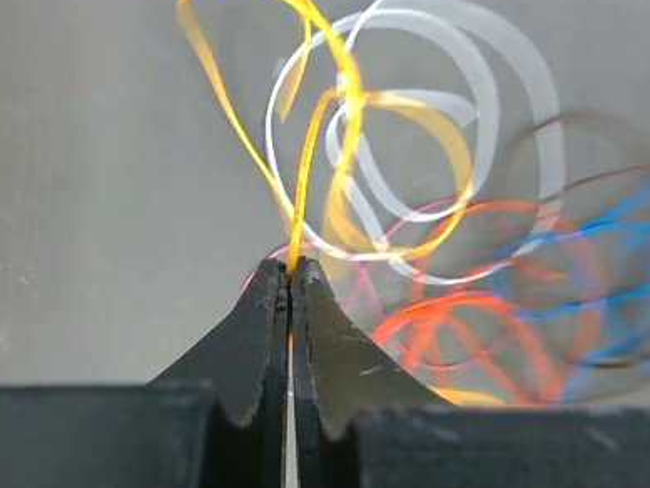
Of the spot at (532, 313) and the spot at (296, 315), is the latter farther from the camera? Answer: No
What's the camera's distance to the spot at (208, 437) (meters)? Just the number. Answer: 0.042
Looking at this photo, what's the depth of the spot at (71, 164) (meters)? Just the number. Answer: 0.283
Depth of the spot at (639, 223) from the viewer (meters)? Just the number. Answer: 0.347
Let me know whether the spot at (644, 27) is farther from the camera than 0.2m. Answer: Yes
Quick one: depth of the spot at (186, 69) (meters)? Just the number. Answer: 0.287
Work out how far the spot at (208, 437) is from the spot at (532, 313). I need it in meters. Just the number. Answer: 0.322
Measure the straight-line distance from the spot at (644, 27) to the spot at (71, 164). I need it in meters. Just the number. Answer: 0.289
